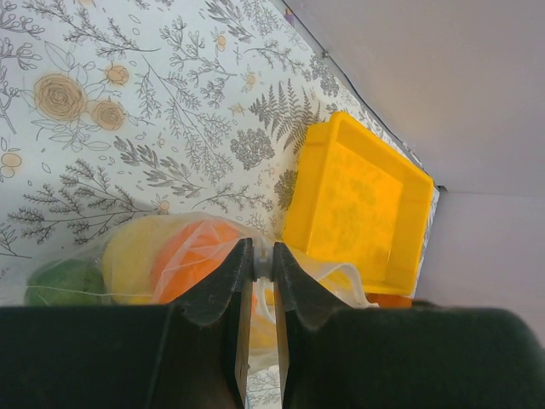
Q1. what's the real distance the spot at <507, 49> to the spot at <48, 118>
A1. Straight line: 52.5 cm.

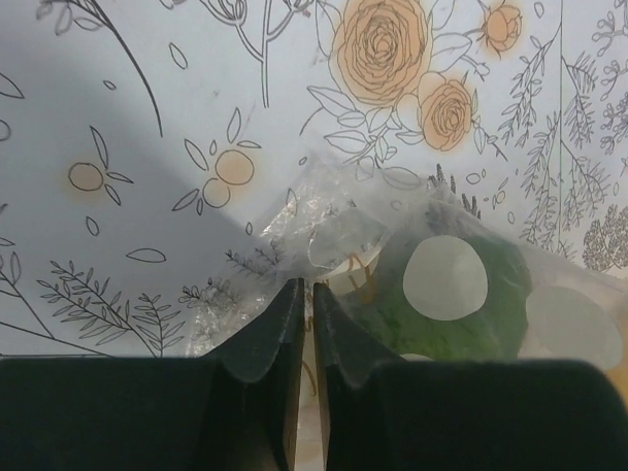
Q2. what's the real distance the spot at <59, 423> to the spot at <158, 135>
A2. Straight line: 9.9 cm.

